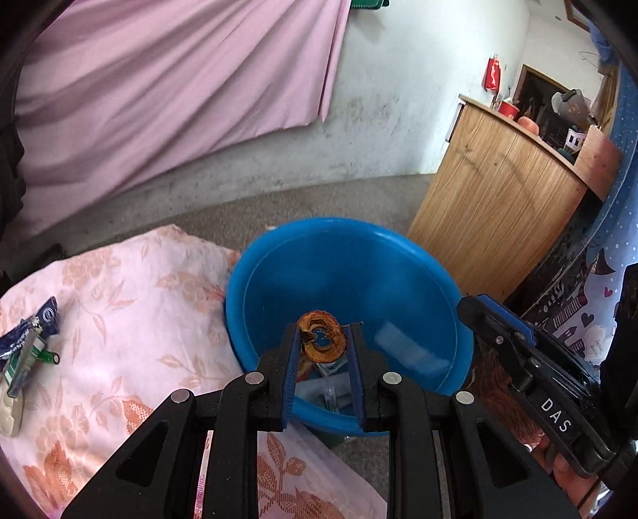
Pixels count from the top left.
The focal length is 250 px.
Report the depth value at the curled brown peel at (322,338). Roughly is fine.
5 inches
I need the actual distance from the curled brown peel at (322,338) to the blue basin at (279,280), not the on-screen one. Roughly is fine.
8 inches
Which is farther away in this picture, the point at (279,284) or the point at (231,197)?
the point at (231,197)
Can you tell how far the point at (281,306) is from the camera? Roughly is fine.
14 inches
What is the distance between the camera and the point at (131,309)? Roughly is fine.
6 inches
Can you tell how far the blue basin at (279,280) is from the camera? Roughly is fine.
13 inches
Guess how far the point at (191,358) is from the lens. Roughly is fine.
5 inches
